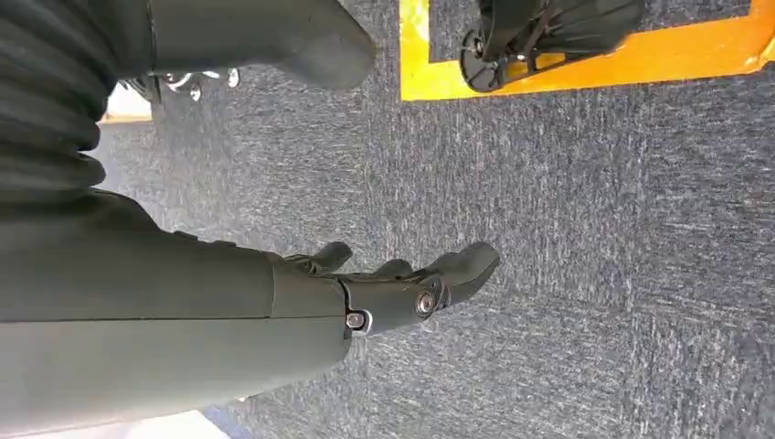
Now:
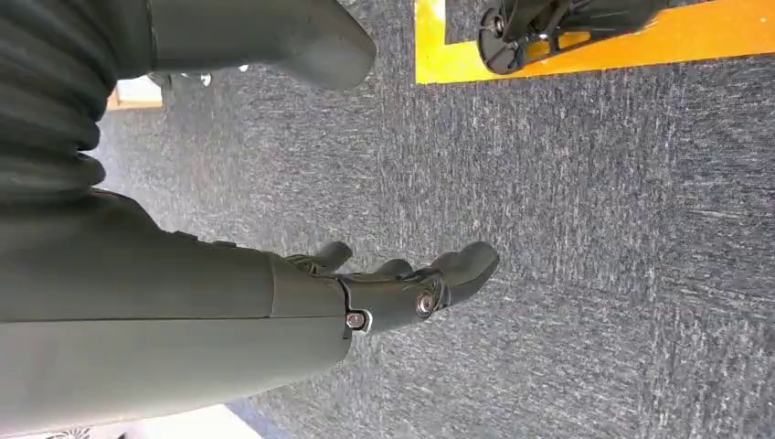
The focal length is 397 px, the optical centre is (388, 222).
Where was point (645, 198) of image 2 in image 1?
[621, 212]
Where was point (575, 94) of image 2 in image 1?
[552, 112]
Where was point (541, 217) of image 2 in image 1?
[523, 230]
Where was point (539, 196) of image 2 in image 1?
[521, 209]
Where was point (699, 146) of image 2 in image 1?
[669, 162]
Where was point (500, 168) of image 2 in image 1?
[483, 183]
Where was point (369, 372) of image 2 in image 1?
[357, 386]
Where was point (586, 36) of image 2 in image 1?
[561, 57]
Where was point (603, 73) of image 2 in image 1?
[578, 92]
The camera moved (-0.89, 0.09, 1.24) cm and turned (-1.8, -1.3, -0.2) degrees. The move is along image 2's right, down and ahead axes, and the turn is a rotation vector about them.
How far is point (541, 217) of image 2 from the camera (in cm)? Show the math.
Same point in image 1: (523, 230)
Lens distortion: small
Without the rotation = (523, 230) rotated by (1.8, 1.3, 0.2) degrees = (533, 218)
Parallax in x = 533 - 541 = -8 px, too small to triangulate
Depth by eye ~ 61.9 cm
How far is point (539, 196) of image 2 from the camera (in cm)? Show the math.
Same point in image 1: (521, 209)
Lens distortion: small
Without the rotation = (521, 209) rotated by (1.8, 1.3, 0.2) degrees = (531, 197)
Parallax in x = 531 - 539 = -8 px, too small to triangulate
Depth by eye ~ 61.3 cm
